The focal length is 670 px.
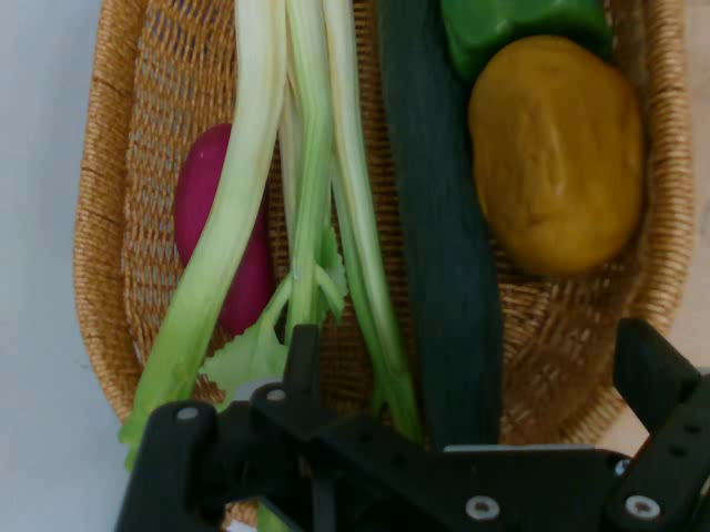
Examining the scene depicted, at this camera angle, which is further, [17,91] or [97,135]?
[17,91]

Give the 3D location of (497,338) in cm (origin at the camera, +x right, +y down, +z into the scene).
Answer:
(5.3, 2.7, 25.0)

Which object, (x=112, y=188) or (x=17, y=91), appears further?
(x=17, y=91)

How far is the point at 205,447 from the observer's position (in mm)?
125

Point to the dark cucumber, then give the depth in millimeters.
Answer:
[437,255], 263 millimeters

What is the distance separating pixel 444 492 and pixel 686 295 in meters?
0.23

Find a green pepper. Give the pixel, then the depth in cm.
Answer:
(517,24), 26.7 cm

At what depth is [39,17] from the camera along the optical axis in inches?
19.03

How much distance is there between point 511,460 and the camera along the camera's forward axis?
0.382ft

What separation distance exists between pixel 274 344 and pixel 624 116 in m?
0.16

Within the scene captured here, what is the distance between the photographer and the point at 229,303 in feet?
1.03

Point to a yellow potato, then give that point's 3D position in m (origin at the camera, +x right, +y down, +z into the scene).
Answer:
(555, 150), at (0.072, -0.041, 0.242)

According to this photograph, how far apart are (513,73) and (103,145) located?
0.649ft

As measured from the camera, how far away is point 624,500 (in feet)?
0.31

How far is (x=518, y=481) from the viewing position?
0.363ft

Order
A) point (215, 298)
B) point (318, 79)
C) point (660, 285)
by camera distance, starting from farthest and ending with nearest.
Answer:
point (318, 79) > point (215, 298) > point (660, 285)

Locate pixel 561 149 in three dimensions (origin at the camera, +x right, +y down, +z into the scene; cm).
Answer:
(7.4, -4.2, 24.2)

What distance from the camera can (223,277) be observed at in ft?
0.93

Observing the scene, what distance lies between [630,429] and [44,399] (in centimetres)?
41.0

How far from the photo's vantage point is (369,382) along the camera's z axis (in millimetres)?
323
